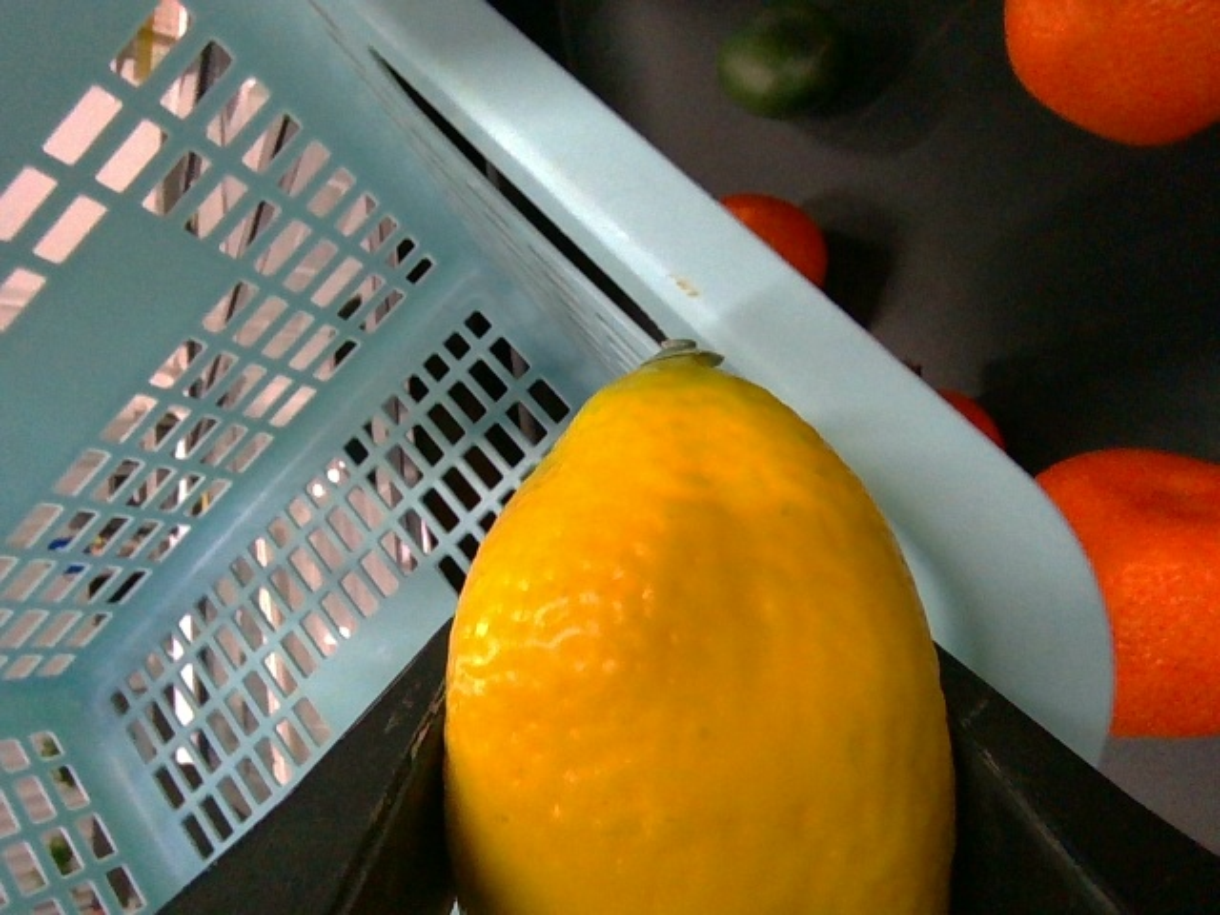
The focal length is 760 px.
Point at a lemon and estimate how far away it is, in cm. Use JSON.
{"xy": [696, 668], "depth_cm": 6.3}
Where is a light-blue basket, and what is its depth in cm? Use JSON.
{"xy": [229, 382], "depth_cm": 28.6}
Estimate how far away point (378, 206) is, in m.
0.273
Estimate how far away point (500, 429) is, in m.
0.331
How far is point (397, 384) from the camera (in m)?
0.329
